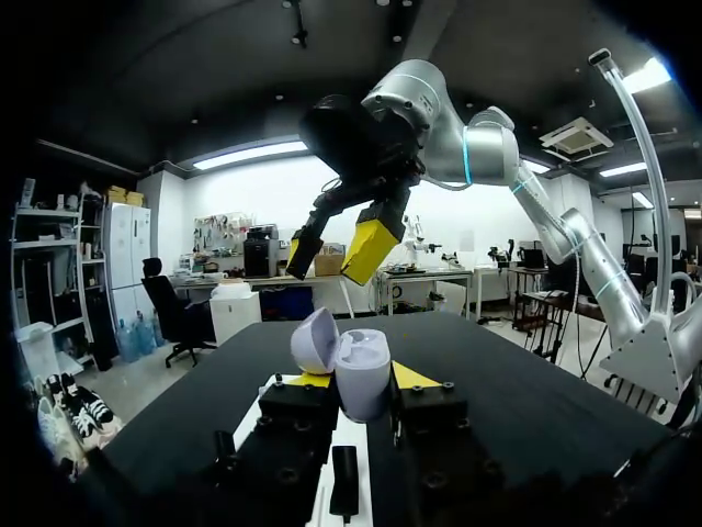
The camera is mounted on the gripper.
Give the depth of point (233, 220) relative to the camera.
Depth: 294 cm.
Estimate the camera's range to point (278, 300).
Its depth is about 267 cm.
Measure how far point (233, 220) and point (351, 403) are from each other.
I'd say 358 cm.
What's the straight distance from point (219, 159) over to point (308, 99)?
Estimated: 150 cm.
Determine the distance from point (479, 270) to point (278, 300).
Approximately 253 cm.
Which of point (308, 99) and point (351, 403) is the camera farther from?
It would be point (308, 99).
